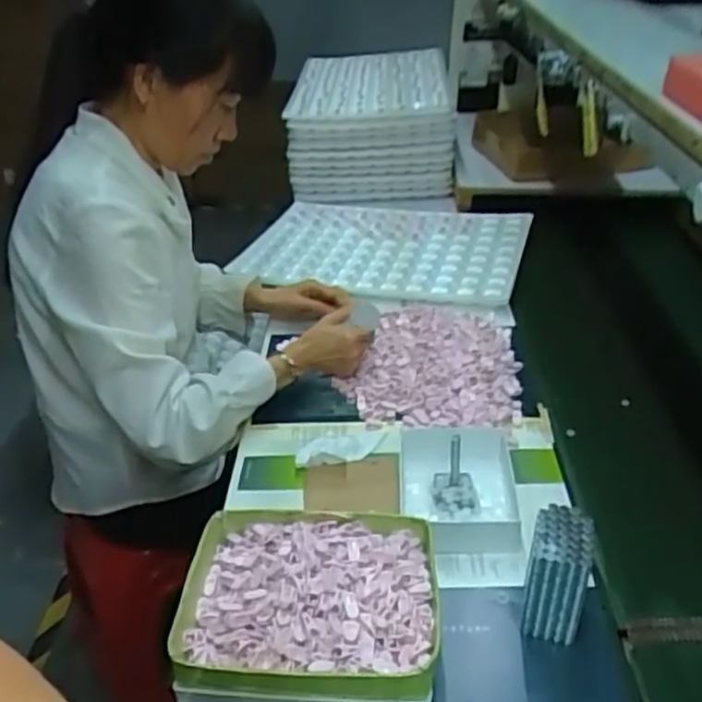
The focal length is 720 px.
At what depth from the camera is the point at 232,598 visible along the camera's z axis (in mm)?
681

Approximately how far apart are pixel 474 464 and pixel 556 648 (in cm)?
23.2

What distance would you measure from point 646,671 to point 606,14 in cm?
81.6

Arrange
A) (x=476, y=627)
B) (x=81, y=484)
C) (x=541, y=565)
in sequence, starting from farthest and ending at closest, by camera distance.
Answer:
(x=81, y=484) → (x=476, y=627) → (x=541, y=565)

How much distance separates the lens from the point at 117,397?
866mm

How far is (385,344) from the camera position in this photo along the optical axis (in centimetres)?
105.2

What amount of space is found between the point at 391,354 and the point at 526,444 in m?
0.25

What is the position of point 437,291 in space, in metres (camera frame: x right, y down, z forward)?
(0.142, -0.098, 1.186)

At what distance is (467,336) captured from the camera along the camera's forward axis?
104.3 cm

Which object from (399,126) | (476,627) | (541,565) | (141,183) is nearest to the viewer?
(541,565)

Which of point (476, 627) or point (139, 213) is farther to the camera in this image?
point (139, 213)

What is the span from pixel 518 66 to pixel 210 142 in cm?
89.7

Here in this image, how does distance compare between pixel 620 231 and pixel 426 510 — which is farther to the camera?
pixel 620 231

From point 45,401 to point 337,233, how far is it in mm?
633

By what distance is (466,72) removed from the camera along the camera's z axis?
154.1 cm

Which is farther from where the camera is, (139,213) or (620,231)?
(620,231)

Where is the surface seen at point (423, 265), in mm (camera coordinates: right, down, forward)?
(126, -148, 1249)

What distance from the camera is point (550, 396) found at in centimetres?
103.4

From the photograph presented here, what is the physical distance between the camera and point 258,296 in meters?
1.16

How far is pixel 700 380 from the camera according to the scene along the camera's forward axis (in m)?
1.17

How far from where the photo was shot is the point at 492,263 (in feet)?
3.97

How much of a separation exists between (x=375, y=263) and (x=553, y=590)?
2.484ft

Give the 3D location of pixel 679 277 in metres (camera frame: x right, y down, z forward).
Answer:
(0.567, -0.127, 1.243)
